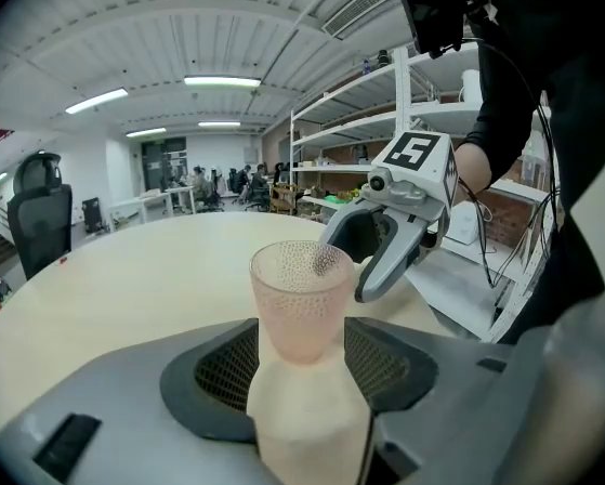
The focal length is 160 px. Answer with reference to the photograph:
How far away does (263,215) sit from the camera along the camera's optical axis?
65.8 centimetres

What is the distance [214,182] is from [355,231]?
4.204 meters

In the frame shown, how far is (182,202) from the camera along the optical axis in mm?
3585

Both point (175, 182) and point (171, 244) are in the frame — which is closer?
point (171, 244)

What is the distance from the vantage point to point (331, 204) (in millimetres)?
1880

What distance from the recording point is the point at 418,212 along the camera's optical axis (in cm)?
14.9

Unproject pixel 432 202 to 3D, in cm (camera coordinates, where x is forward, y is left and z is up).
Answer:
(14.5, -13.9, 4.1)

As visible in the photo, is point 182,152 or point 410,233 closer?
point 410,233

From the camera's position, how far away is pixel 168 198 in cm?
201.6

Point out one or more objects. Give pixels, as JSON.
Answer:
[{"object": "cup", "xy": [301, 300]}]

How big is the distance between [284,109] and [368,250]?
5276 millimetres

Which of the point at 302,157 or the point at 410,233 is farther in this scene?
the point at 302,157

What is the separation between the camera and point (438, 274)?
1239 mm

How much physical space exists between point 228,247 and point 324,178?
285.4cm

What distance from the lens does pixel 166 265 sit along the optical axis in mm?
287

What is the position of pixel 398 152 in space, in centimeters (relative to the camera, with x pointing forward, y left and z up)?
(16.4, -11.6, 10.8)

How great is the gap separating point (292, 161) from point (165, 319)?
285.4 cm

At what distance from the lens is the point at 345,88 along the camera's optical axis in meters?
1.272
